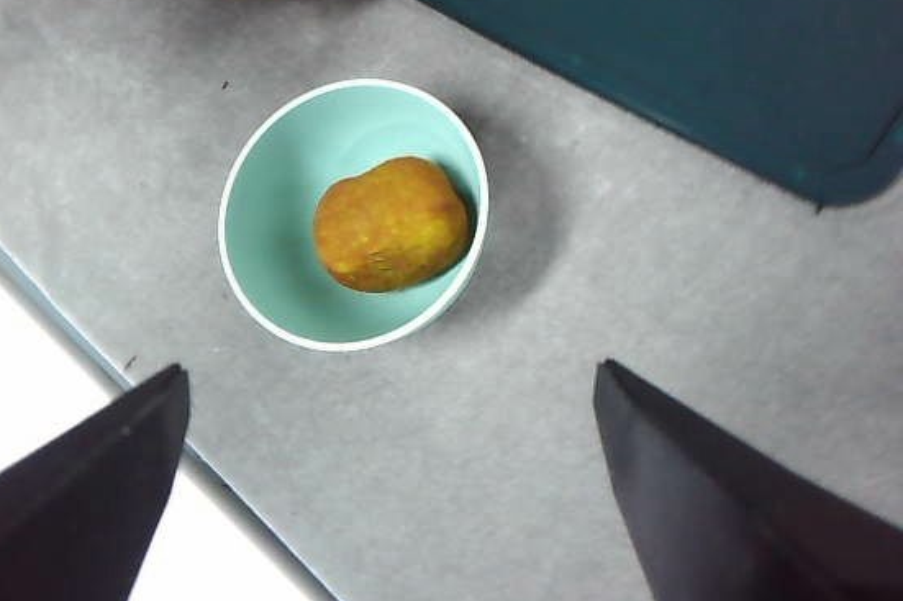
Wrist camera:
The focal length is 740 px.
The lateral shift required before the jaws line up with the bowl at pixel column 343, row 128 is 2.3 centimeters to the left.
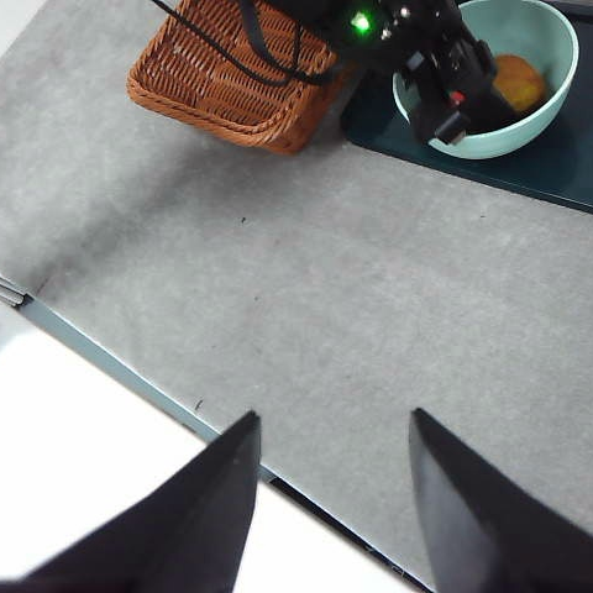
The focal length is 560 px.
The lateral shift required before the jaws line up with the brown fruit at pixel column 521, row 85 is 12.6 centimeters to the right.
